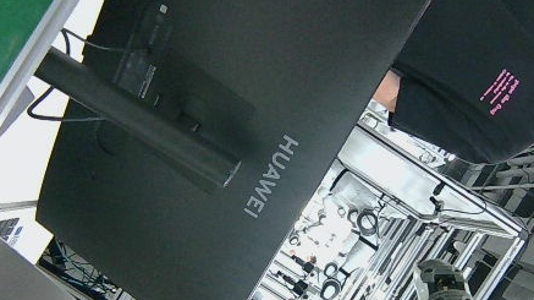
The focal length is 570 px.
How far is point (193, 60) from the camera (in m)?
0.617
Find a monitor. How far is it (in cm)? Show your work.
Pixel: (262, 38)
Edge pixels: (96, 25), (328, 166)
Apparent span = √((328 - 96)² + (166 - 25)²) = 271 px
Real span ≈ 30.7 cm
Depth = focal length × real span / apparent span = 570 × 30.7 / 271 = 64.6 cm
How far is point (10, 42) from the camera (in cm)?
24.6
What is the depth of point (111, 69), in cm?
64.6
